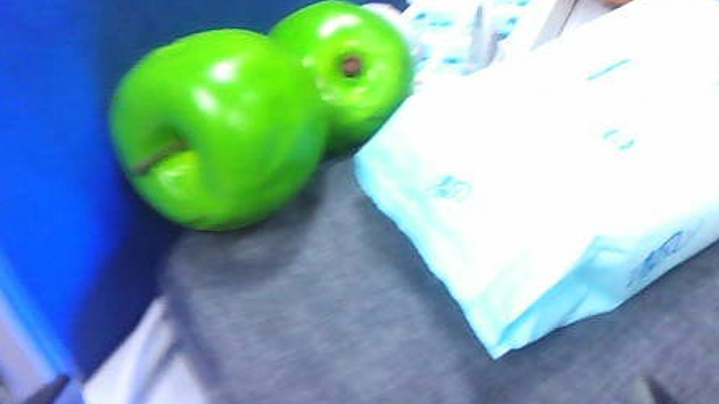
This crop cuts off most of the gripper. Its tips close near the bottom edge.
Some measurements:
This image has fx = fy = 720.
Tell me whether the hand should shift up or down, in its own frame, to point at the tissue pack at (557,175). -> down
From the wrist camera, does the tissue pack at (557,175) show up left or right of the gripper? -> right
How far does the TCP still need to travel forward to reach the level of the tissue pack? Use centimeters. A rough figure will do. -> approximately 15 cm
